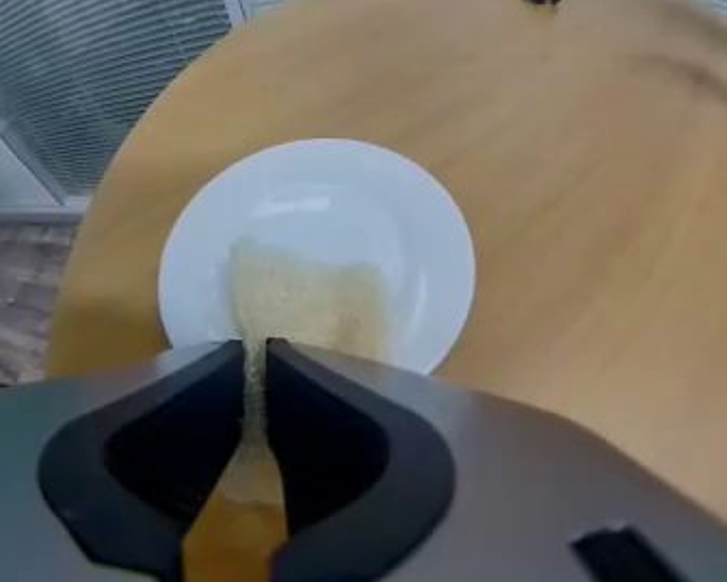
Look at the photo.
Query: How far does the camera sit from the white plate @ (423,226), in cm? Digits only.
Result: 16.1
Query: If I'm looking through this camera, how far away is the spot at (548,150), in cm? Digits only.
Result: 19.2
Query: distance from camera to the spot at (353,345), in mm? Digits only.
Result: 142
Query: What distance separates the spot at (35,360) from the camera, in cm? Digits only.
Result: 81.2
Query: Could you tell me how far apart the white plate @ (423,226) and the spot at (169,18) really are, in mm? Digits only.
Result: 767
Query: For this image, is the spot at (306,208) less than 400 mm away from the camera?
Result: Yes.
